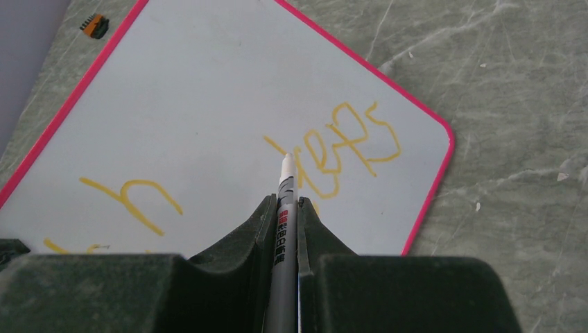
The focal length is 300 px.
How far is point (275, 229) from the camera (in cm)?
11.8
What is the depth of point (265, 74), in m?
0.244
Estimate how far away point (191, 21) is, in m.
0.229
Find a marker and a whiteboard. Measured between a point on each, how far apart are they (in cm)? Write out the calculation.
Marker: pixel (284, 306), depth ≈ 8.5 cm
Whiteboard: pixel (221, 86), depth ≈ 23.4 cm
Difference in the image plane ≈ 11.6 cm
Depth difference = 23.4 - 8.5 = 14.9 cm
Straight-line distance = sqrt(difference in the image plane^2 + depth difference^2) = sqrt(11.6^2 + 14.9^2) = 18.9 cm
